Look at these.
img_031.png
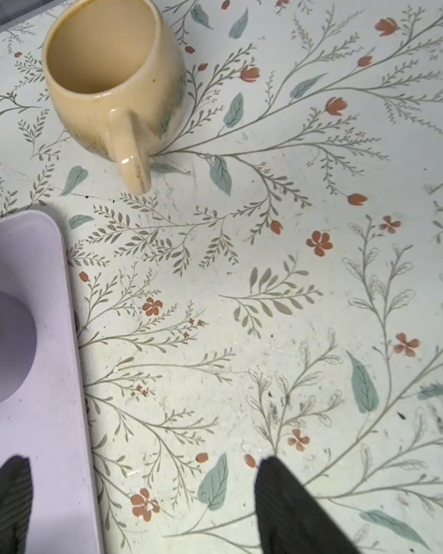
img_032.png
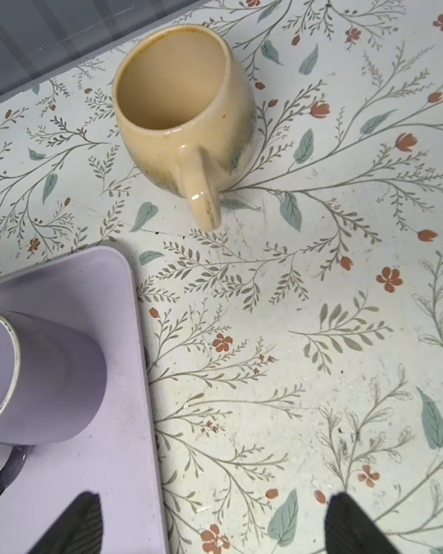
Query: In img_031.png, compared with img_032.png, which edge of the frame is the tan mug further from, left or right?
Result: Right
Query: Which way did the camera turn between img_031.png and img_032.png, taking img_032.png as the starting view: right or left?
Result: Right
